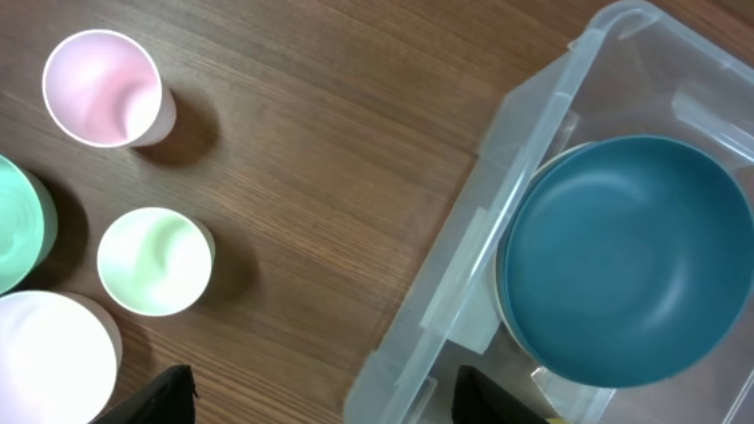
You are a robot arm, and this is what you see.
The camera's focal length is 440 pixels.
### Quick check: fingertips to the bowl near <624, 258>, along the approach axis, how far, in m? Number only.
0.267

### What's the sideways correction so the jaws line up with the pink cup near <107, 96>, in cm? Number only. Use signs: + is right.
-18.5

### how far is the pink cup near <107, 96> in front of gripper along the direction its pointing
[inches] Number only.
12.0

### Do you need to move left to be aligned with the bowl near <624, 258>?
no

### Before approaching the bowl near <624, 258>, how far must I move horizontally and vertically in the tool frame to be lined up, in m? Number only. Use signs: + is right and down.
[0.268, 0.119]

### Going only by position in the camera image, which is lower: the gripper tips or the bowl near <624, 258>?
the gripper tips

